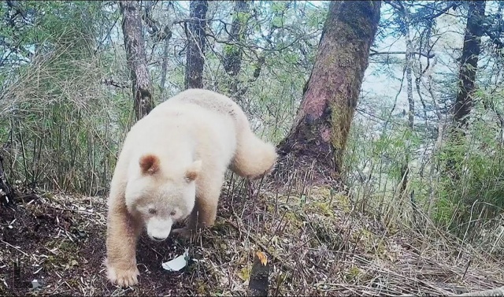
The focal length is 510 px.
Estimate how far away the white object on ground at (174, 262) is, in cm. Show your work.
Opposite edges: (162, 267), (188, 252)
True size: about 17.2 cm
Apparent size = sqrt((188 - 162)^2 + (267 - 252)^2) = 30 px
Depth = focal length * true size / apparent size = 510 * 17.2 / 30 = 292.4 cm
